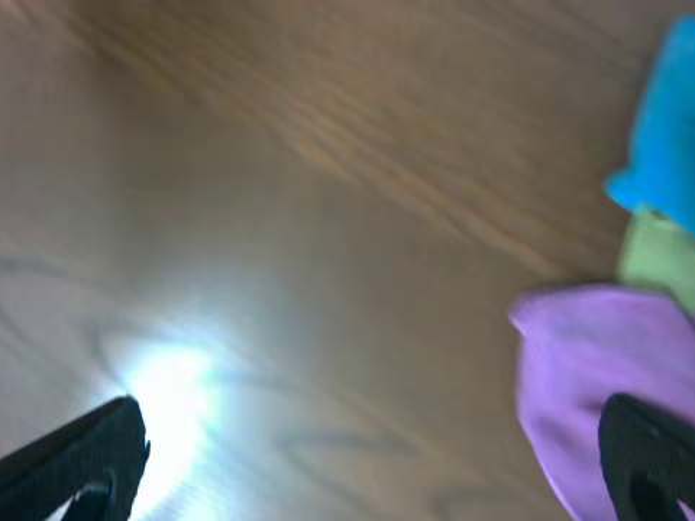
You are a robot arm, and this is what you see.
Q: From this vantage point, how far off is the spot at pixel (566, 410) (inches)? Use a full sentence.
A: The distance from the camera to the spot at pixel (566, 410) is 14.8 inches.
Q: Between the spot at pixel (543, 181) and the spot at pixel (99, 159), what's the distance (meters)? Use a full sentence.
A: The direct distance between the spot at pixel (543, 181) and the spot at pixel (99, 159) works out to 0.393 meters.
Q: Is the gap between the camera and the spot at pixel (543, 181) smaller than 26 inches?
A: Yes
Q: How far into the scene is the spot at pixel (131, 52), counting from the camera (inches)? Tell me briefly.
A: The spot at pixel (131, 52) sits 16.8 inches from the camera.
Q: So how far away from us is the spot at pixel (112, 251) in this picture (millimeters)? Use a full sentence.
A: The camera sees the spot at pixel (112, 251) at a depth of 416 millimeters.
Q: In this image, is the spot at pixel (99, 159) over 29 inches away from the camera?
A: No
